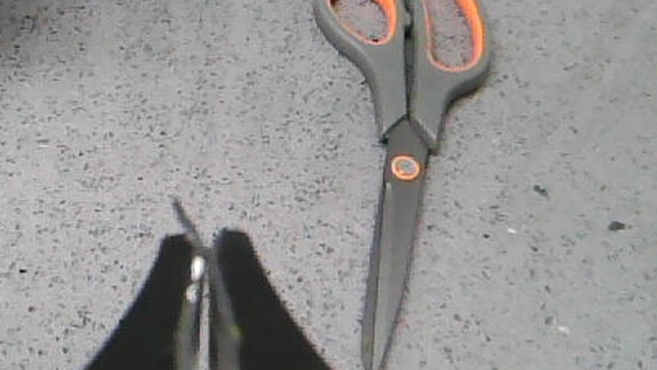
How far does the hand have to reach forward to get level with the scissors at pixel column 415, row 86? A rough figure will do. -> Estimated 8 inches.
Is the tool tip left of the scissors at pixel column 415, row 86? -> Yes
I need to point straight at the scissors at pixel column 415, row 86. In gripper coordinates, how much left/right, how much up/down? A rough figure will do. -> Go 3 inches to the right and 2 inches down.
